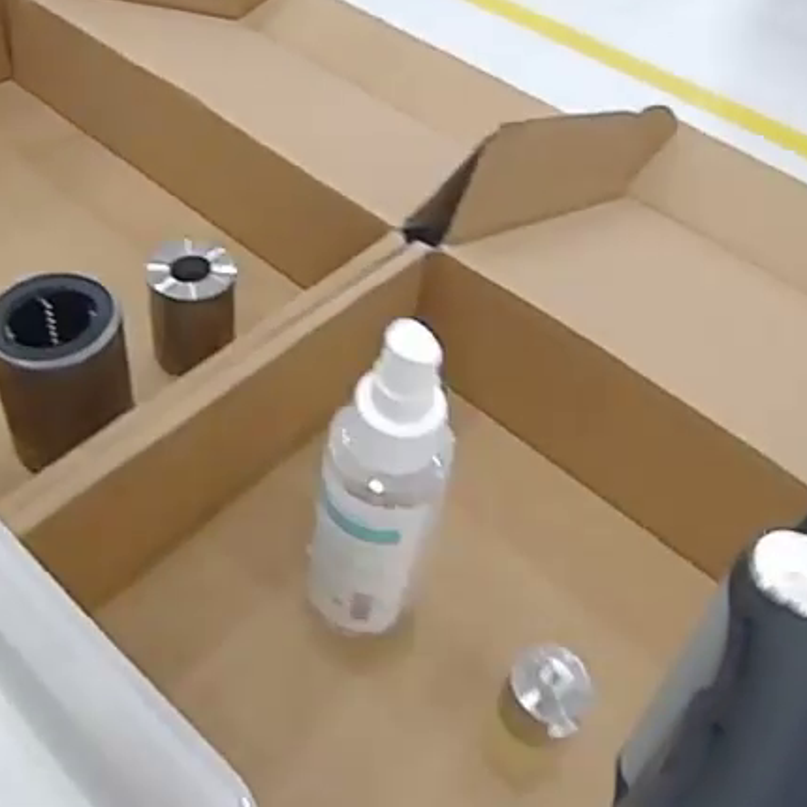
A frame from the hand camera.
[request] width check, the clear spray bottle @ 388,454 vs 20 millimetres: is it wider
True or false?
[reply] True
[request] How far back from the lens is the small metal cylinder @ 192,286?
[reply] Approximately 375 millimetres
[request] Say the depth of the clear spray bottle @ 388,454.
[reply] Approximately 257 millimetres
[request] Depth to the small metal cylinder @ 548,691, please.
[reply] Approximately 267 millimetres
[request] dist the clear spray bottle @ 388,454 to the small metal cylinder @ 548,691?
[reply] Approximately 90 millimetres
